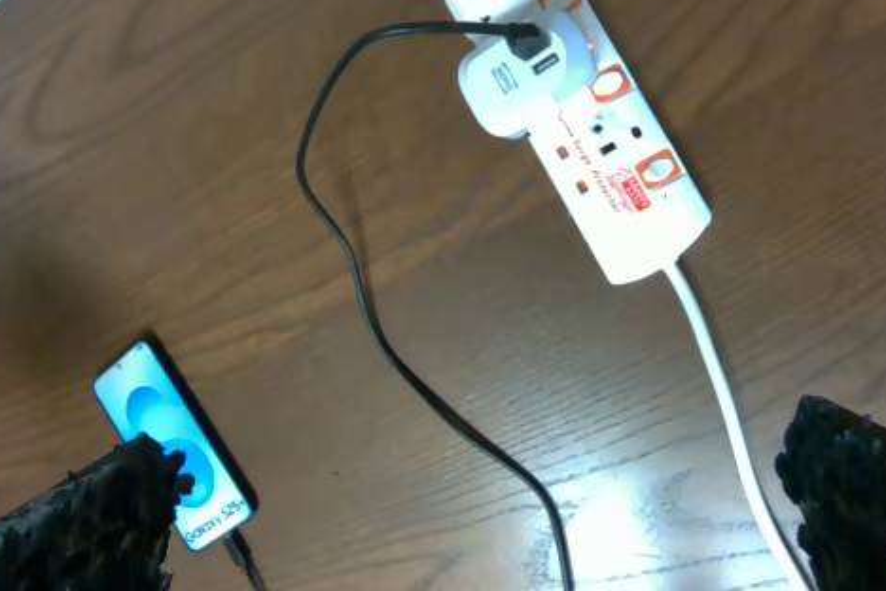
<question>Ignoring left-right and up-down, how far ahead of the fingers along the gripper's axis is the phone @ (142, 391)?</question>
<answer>306 mm</answer>
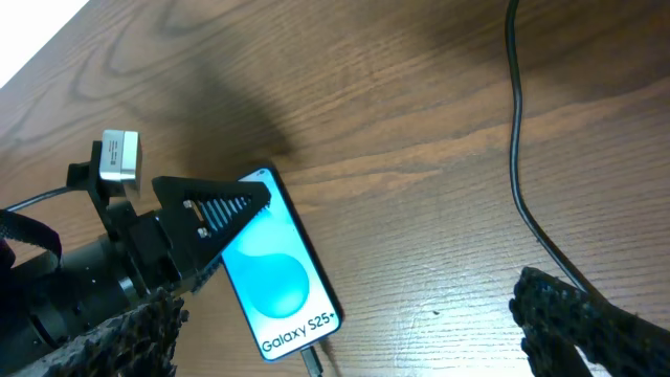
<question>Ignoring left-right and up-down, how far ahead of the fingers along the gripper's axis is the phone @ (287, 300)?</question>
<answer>156 mm</answer>
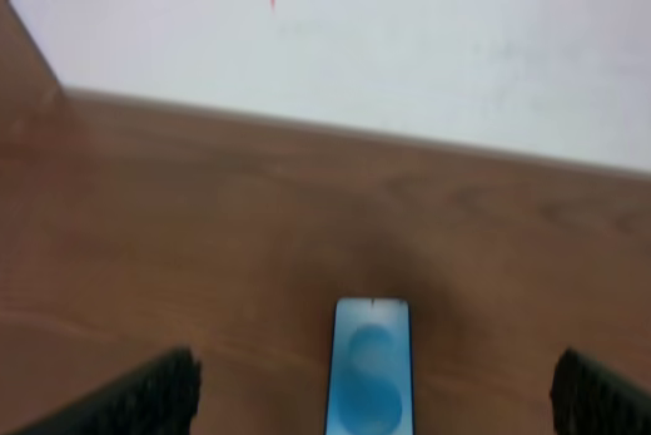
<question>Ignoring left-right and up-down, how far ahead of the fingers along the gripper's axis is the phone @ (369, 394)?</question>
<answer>182 mm</answer>
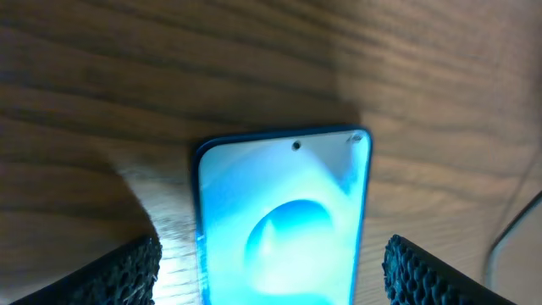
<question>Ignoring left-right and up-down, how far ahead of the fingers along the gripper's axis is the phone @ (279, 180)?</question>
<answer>18 mm</answer>
